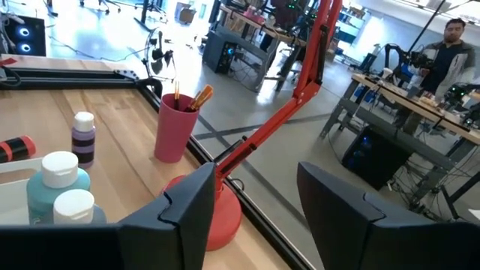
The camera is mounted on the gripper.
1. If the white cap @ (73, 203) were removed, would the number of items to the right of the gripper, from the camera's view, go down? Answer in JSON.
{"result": "no"}
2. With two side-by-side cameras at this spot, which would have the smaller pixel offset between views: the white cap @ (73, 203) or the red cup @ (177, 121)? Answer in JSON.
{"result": "the red cup"}
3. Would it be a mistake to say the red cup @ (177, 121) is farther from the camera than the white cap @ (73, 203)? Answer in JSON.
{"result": "no"}
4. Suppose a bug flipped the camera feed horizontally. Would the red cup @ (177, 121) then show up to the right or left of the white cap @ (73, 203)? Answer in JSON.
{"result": "left"}
